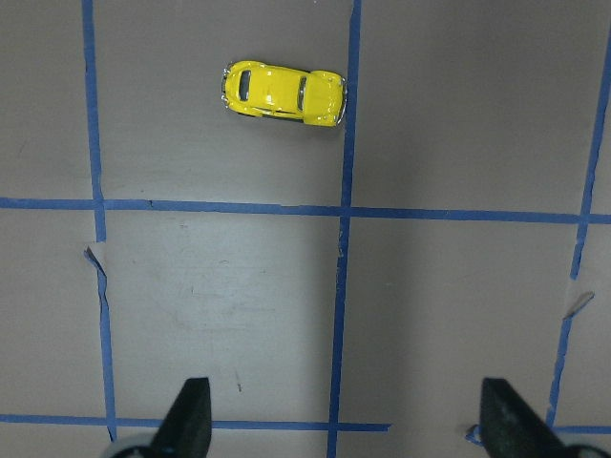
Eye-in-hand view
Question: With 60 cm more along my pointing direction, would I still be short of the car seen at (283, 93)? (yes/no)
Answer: No.

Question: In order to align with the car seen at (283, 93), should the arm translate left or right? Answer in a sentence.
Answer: To line up with the car seen at (283, 93), the gripper must shift left.

